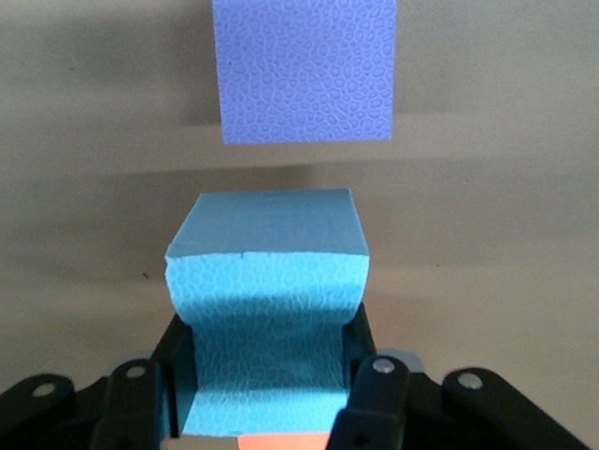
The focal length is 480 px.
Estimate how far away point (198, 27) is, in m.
0.213
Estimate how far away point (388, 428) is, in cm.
8.8
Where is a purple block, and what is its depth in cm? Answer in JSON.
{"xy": [305, 32], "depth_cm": 15.5}
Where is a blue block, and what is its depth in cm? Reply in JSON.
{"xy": [266, 275], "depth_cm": 13.6}
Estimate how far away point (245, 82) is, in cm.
16.1
